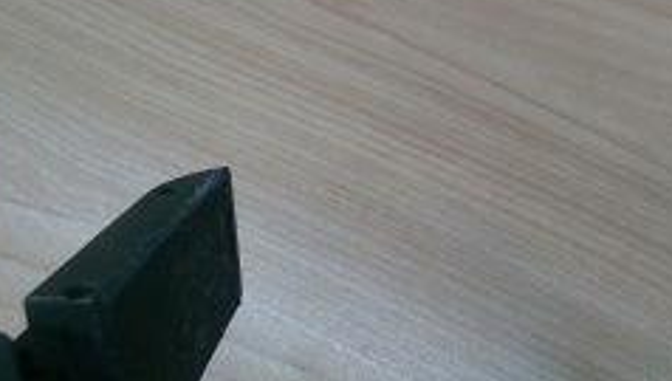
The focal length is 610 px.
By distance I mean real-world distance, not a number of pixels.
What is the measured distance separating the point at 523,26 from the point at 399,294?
0.296 feet

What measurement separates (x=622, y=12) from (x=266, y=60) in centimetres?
10.8

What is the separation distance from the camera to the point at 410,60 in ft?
0.567

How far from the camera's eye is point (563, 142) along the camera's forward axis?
0.509 ft

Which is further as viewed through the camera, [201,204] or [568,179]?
[568,179]

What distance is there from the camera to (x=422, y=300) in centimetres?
14.0

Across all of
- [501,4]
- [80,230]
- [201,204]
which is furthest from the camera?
[501,4]

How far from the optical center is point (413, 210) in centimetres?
15.1

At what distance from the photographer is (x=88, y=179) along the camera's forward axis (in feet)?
0.541

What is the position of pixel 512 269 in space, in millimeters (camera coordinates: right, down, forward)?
(42, 19, 141)

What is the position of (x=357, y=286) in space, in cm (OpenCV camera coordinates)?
(0.5, 2.2, 14.3)

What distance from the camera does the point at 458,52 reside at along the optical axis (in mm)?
173

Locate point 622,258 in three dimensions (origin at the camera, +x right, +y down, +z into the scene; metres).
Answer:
(0.068, 0.016, 0.138)

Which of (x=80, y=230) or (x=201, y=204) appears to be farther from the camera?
(x=80, y=230)

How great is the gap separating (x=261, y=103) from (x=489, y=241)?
72mm

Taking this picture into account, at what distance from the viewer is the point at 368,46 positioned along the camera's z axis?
0.579 feet

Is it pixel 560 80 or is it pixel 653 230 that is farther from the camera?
pixel 560 80

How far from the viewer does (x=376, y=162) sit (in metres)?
0.158

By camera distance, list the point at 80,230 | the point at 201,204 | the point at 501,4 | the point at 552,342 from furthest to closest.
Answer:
the point at 501,4 → the point at 80,230 → the point at 552,342 → the point at 201,204

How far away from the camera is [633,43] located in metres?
0.168

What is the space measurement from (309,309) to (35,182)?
79 millimetres

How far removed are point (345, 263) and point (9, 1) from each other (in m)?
0.136

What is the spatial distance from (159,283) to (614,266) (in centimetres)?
10.5
